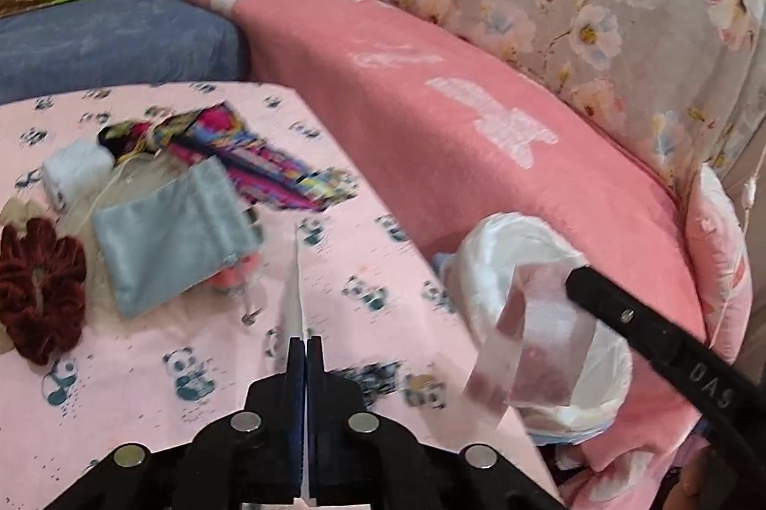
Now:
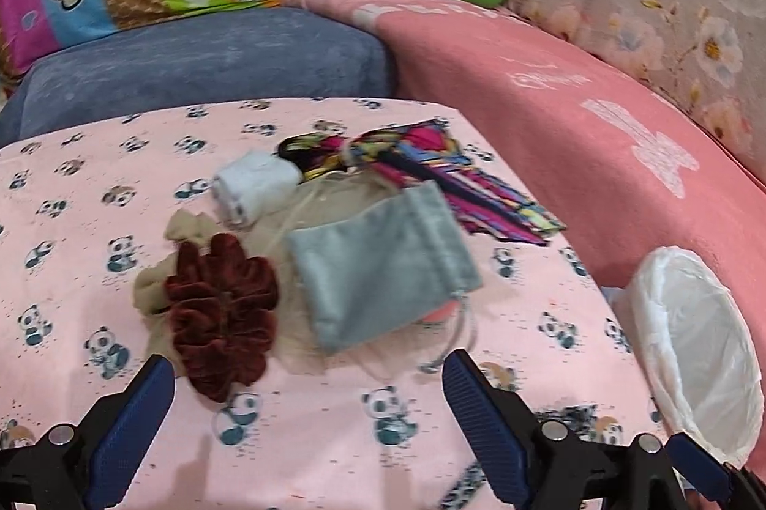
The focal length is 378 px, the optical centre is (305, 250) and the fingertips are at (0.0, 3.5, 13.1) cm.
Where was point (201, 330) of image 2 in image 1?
[16, 301]
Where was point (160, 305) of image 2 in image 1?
out of view
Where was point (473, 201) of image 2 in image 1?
[255, 174]
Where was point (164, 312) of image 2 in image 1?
out of view
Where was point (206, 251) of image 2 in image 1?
[23, 233]
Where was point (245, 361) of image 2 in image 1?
[58, 328]
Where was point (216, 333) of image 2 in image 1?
[28, 303]
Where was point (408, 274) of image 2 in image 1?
[187, 244]
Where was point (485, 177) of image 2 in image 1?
[268, 151]
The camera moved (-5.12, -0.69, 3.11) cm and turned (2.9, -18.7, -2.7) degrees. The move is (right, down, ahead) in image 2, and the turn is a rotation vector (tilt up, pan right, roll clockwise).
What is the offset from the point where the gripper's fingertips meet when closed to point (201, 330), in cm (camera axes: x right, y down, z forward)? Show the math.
In image 1: (16, 301)
Lens distortion: too large to triangulate
Depth by eye ≈ 17.0 cm
Right of the camera ≈ -4.9 cm
Down from the camera ≈ 3.8 cm
Offset = (right, down, depth) - fingertips = (-4.9, 3.8, 17.0) - (0.0, 3.5, 13.1) = (-4.9, 0.3, 3.9) cm
Between the fingers? no
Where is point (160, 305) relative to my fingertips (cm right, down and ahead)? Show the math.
In image 1: out of view, so can't triangulate
Depth by eye ≈ 20.8 cm
Right of the camera ≈ -8.5 cm
Down from the camera ≈ 3.3 cm
Offset = (right, down, depth) - fingertips = (-8.5, 3.3, 20.8) - (0.0, 3.5, 13.1) = (-8.5, -0.2, 7.7) cm
Between the fingers? no
